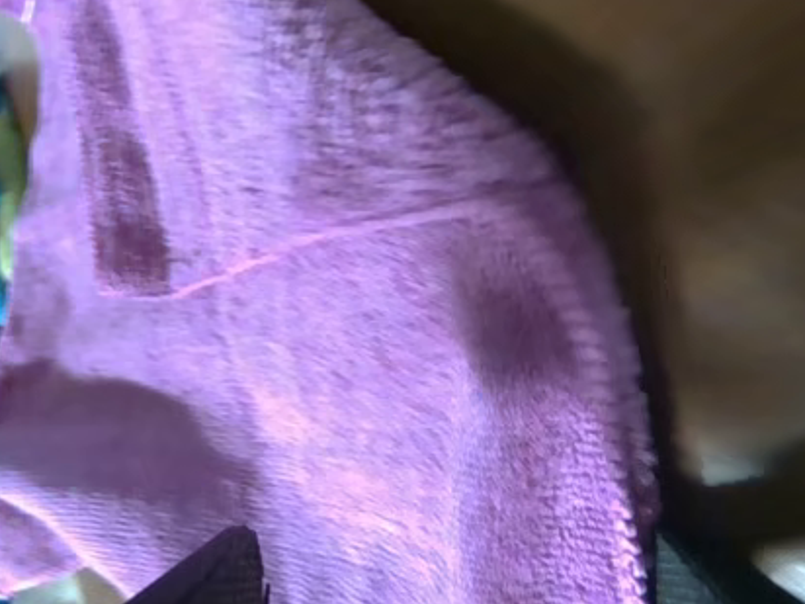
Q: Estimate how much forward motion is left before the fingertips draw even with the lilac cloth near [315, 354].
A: 6.6 centimetres or so.
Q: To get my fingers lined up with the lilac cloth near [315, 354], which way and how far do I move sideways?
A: 3.2 centimetres to the left or so.
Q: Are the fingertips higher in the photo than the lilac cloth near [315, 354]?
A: No.
